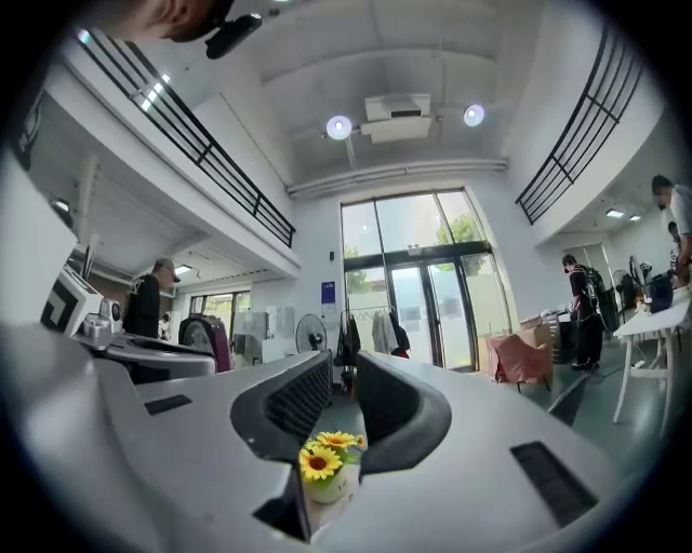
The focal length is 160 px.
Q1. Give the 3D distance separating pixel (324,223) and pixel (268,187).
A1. 5.2 feet.

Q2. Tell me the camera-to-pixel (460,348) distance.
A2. 8.8 feet.

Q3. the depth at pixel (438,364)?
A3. 8.8 feet.

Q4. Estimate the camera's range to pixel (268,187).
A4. 10.8 feet.

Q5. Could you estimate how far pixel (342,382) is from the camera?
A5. 8.7 feet.

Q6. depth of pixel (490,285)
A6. 9.5 feet.

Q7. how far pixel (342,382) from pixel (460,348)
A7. 7.8 feet.

